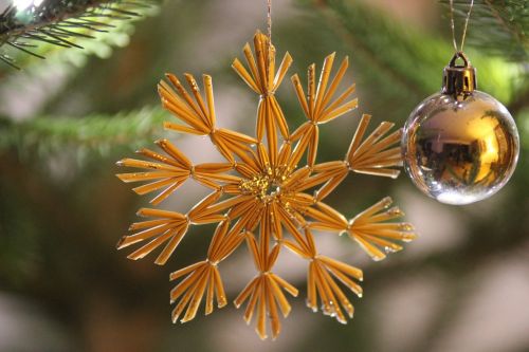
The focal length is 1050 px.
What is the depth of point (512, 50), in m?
0.317
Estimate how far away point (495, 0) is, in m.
0.281
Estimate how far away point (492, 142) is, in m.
0.268
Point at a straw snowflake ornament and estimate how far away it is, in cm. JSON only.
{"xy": [266, 192], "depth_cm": 29.7}
